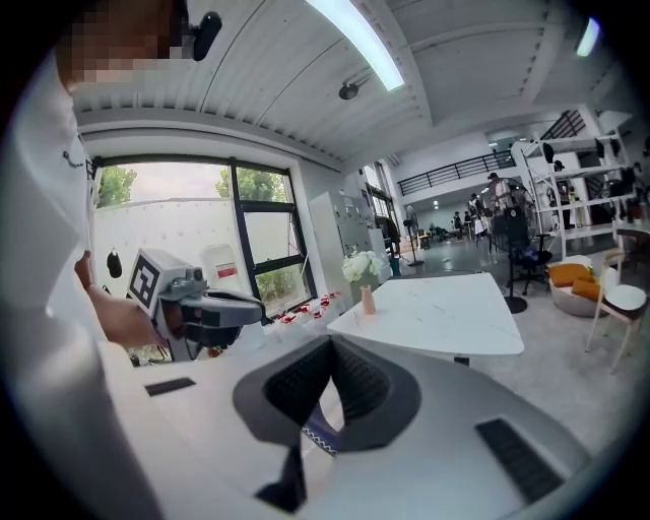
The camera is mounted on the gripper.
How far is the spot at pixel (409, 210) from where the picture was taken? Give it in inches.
That's 137.4 inches.
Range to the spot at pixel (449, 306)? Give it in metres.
The spot at pixel (449, 306) sits about 0.538 metres away.
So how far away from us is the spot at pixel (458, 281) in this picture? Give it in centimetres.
Roughly 73.7 centimetres from the viewpoint.
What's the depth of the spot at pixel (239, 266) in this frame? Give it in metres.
It's about 1.630 metres away.
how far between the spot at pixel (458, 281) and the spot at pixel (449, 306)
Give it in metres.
It's about 0.319 metres.
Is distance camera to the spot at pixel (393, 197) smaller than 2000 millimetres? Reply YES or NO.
NO
